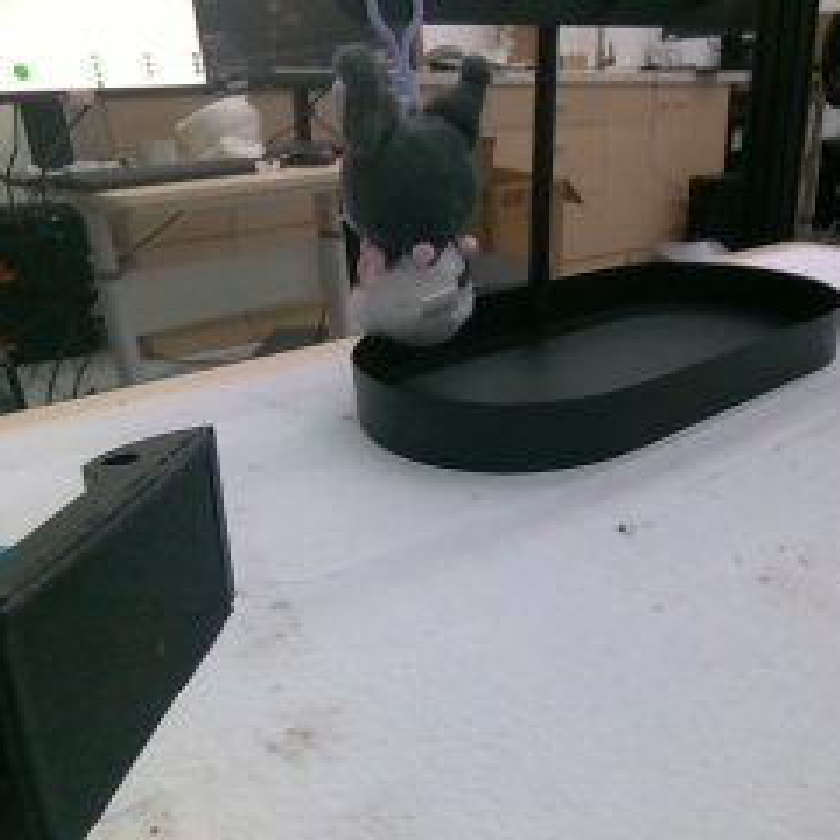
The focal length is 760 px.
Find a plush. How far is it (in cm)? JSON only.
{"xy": [407, 173], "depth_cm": 31.9}
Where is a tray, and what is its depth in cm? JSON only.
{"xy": [593, 358], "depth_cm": 42.1}
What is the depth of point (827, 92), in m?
3.325
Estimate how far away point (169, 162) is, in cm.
159.0
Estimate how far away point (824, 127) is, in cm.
351.7
